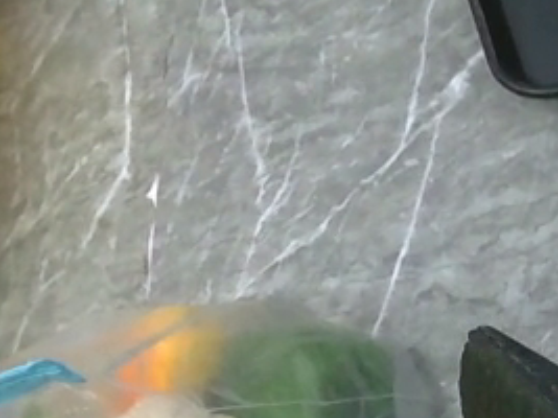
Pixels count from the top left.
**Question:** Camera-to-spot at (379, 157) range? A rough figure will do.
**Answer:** 51 cm

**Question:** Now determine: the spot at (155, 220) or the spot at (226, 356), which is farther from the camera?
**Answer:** the spot at (155, 220)

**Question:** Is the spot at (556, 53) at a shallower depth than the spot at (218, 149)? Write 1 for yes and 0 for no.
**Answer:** 1

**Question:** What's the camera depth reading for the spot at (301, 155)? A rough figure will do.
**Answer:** 55 cm

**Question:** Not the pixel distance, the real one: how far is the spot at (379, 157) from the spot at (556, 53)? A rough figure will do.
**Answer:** 12 cm

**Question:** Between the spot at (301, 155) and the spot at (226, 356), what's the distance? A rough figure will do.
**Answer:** 17 cm

